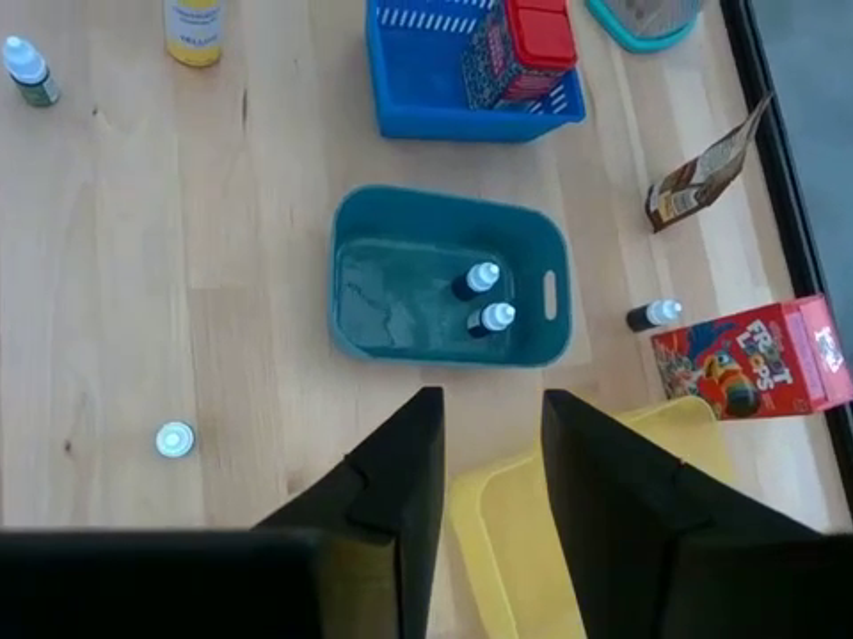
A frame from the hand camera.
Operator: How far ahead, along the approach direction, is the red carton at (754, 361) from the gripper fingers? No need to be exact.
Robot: approx. 252 mm
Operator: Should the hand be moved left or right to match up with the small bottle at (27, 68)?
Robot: left
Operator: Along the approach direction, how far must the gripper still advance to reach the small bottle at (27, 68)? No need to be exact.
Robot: approx. 240 mm
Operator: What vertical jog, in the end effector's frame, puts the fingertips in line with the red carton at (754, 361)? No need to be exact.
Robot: down: 106 mm
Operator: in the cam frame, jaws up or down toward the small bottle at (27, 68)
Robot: up
